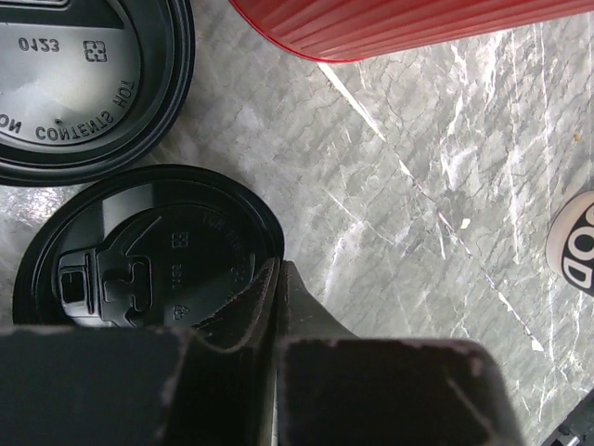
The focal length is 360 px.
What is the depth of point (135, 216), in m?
0.130
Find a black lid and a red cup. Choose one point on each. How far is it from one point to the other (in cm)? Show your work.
Black lid: at (155, 245), depth ≈ 13.3 cm
Red cup: at (316, 30), depth ≈ 11.3 cm
Difference across the image ≈ 9.0 cm
Depth difference = 13.3 - 11.3 = 2.0 cm
Total distance = √(difference across the image² + depth difference²) = √(9.0² + 2.0²) = 9.2 cm
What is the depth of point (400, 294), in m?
0.205
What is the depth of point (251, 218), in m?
0.145
